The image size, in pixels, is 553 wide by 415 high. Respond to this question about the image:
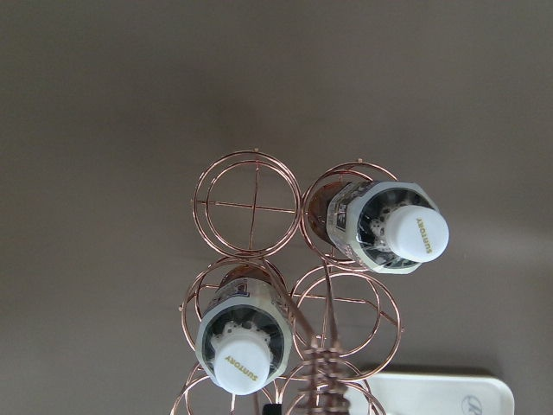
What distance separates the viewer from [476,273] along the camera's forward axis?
0.514 meters

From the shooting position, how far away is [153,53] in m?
0.476

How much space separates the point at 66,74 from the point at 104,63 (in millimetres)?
47

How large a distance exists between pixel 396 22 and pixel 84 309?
520 millimetres

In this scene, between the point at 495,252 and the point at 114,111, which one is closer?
the point at 114,111

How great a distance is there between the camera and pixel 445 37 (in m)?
0.485

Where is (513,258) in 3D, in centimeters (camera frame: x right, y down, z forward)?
(30.4, 6.2, 51.5)

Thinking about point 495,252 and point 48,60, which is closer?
point 48,60

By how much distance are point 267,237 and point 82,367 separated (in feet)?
0.943

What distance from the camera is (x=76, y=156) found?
0.487 m

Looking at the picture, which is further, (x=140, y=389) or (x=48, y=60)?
(x=140, y=389)

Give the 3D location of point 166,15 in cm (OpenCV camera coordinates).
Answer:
(-13.0, -22.9, 47.2)

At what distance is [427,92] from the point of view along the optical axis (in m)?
0.491

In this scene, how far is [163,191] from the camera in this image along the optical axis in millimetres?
493

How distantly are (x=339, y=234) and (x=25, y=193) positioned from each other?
406mm

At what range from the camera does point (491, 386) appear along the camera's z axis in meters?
0.514

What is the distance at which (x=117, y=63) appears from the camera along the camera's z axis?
1.563 ft

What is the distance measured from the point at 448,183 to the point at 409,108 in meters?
0.105

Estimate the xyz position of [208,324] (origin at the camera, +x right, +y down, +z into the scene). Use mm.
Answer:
(-43, 73, 255)

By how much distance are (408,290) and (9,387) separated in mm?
523

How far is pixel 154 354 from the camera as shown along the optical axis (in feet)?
1.665
